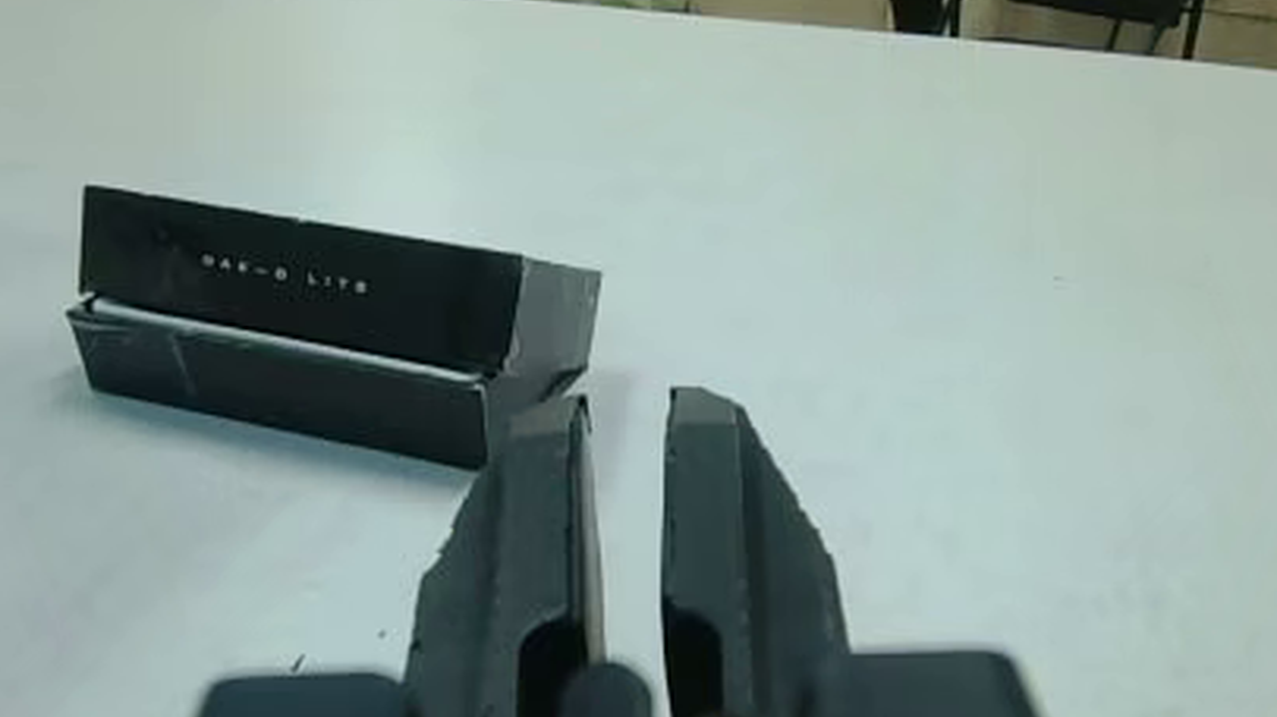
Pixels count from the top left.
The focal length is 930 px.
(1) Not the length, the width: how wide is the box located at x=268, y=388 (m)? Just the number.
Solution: 0.048
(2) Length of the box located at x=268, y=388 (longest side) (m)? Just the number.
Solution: 0.124
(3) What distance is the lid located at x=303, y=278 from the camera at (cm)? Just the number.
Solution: 21.6
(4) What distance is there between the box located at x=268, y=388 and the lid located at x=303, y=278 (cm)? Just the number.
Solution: 2.7
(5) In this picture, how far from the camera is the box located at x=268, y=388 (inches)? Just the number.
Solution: 8.6
